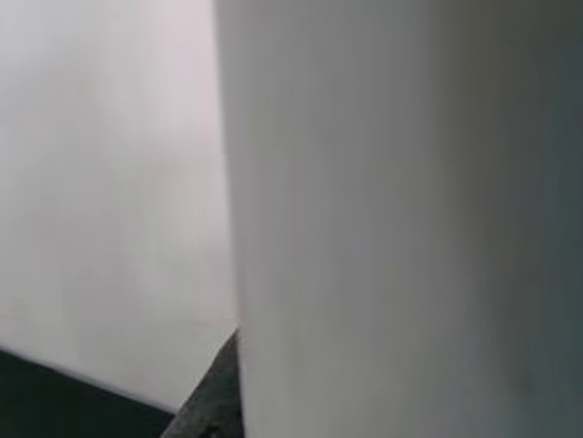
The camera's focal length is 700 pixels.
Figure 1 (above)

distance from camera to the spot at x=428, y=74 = 7.6 cm
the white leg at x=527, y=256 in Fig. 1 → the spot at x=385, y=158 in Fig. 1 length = 2.2 cm
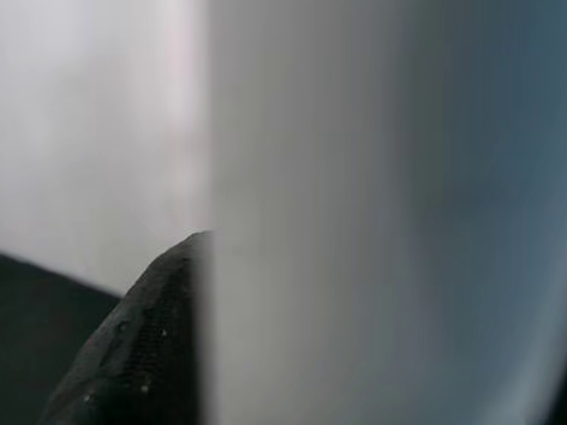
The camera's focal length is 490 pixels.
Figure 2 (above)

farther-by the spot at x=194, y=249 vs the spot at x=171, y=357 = 2.2 cm
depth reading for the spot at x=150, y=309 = 7.5 cm
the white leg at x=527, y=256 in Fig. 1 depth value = 6.9 cm
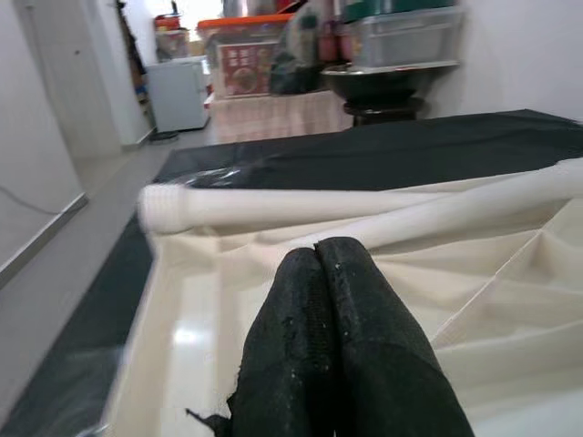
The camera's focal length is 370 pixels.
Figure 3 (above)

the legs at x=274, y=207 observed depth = 36.2 cm
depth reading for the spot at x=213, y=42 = 133.4 cm
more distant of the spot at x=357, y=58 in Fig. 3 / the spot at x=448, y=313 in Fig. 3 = the spot at x=357, y=58 in Fig. 3
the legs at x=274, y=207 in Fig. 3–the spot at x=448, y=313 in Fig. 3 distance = 18.1 cm
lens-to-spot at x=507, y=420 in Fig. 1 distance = 6.8 cm
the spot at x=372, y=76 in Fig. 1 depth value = 8.8 cm
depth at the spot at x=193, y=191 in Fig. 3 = 36.3 cm
